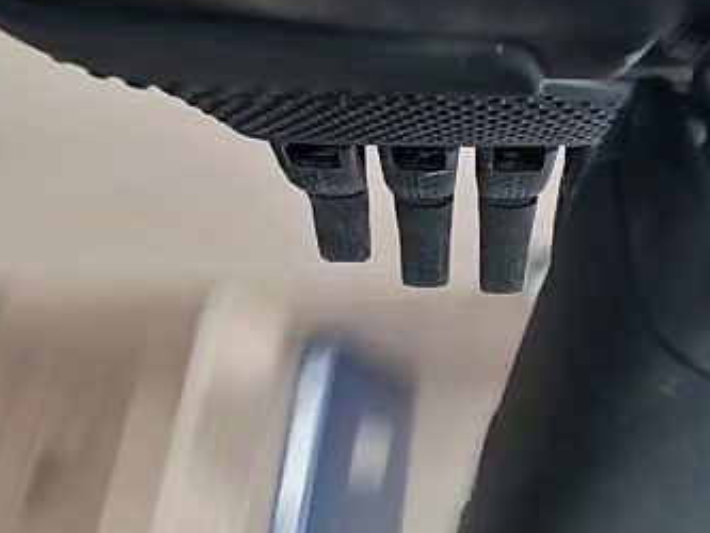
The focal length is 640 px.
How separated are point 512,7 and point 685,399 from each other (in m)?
0.040

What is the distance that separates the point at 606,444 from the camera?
65 millimetres

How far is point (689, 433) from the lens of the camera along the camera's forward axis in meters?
0.059

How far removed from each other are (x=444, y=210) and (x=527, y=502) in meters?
0.072

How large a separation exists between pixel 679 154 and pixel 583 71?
0.040 ft

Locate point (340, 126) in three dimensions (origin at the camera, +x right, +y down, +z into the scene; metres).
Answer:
(-0.002, -0.018, 0.085)

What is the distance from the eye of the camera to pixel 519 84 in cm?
6.0

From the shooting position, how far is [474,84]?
62 mm

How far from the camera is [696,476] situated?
0.061 metres

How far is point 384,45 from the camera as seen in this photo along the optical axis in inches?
2.32

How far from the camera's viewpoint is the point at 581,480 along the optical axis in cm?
7.0

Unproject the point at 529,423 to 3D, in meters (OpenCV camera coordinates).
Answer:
(0.021, 0.019, 0.075)

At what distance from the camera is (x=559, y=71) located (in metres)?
0.058

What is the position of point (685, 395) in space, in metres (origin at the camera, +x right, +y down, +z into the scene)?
(0.031, 0.013, 0.057)

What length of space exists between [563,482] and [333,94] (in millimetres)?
51

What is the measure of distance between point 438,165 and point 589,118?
37mm

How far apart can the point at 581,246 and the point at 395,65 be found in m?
0.027

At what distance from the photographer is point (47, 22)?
6.3 centimetres
